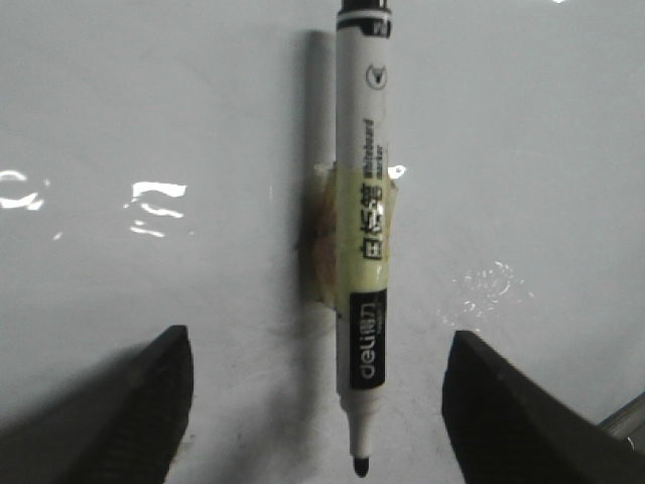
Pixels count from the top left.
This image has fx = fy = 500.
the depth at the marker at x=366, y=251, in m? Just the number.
0.132
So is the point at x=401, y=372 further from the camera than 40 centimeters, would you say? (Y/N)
N
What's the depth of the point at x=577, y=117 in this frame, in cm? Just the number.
22.4
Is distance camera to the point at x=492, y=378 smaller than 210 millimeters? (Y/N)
Y
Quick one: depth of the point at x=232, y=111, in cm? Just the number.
13.5
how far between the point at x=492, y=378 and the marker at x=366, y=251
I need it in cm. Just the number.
4.9
